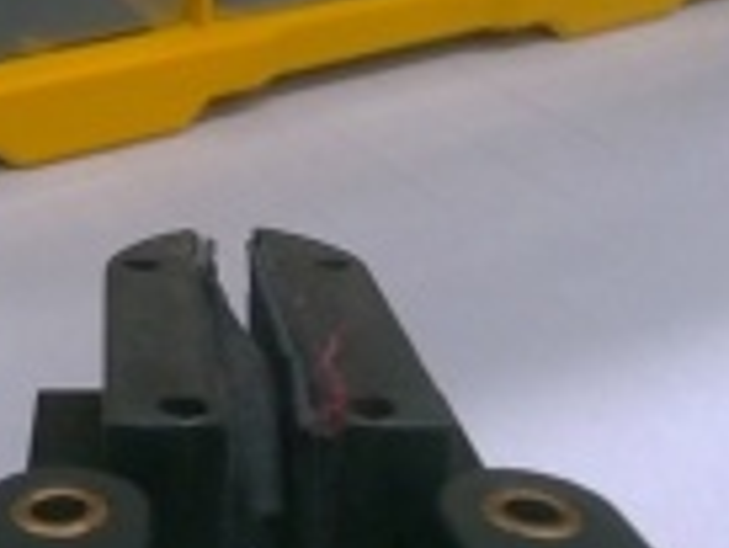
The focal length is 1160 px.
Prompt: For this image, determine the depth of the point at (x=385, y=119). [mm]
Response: 339mm

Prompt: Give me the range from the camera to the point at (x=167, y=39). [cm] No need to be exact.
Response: 31cm

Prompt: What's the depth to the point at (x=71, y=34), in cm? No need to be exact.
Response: 30cm

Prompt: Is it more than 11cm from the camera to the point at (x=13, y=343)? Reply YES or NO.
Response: YES

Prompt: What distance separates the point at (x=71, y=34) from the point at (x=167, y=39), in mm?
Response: 27mm

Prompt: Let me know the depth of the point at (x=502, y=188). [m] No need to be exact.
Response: 0.31m

